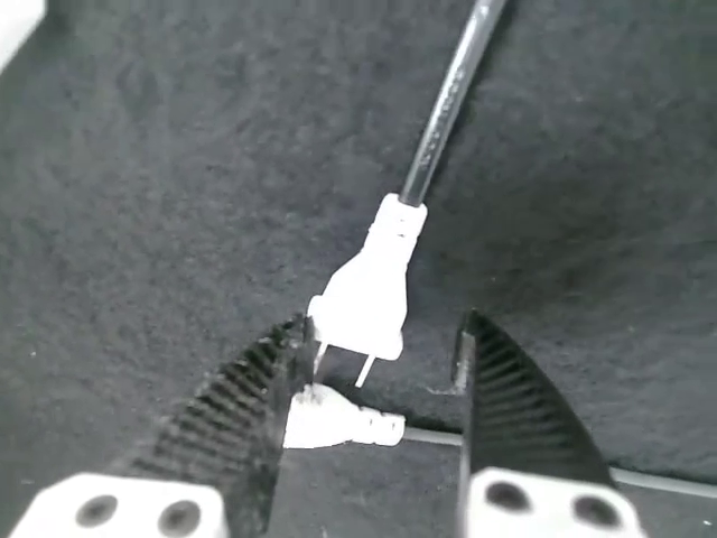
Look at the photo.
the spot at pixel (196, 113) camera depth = 10 cm
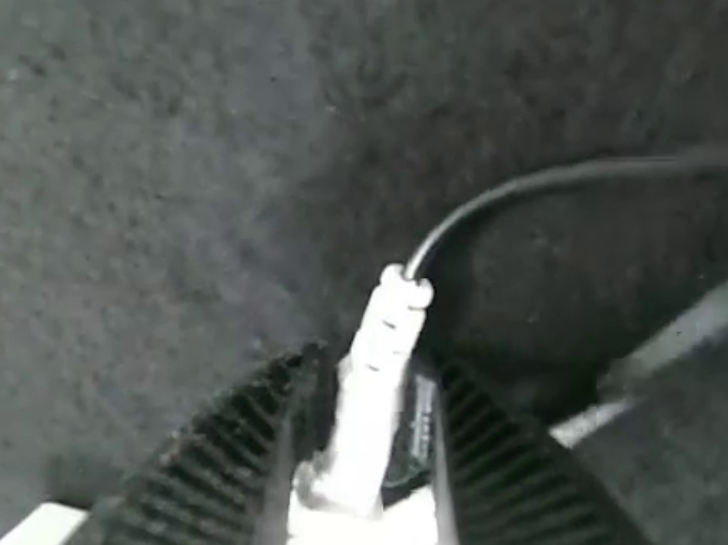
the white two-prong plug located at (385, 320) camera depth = 11 cm
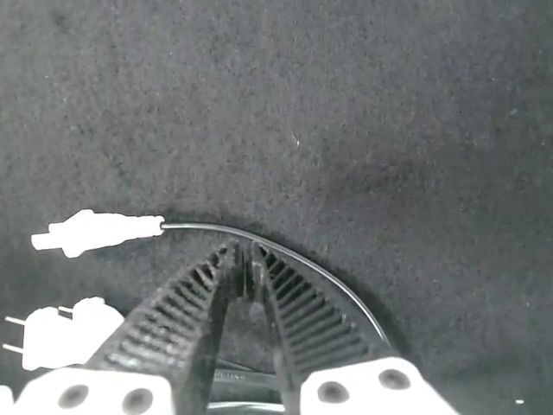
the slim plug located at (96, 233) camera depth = 17 cm
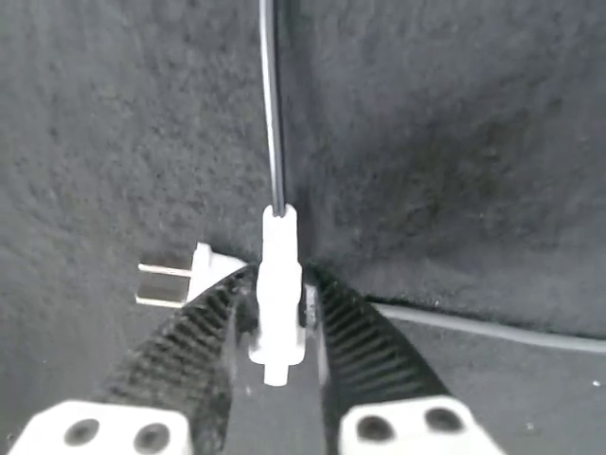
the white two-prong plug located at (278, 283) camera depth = 11 cm
